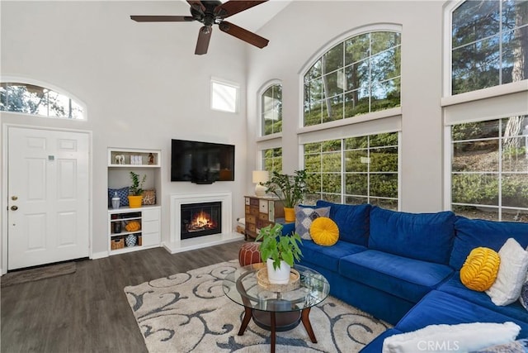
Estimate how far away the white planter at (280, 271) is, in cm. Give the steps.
Opposite edges: (280, 260), (280, 284)
Actual size ≈ 19.8 cm
Size in pixels = 284 − 260 = 24 px
Focal length ≈ 240 px
Depth = focal length × actual size / size in pixels = 240 × 19.8 / 24 = 198.0 cm
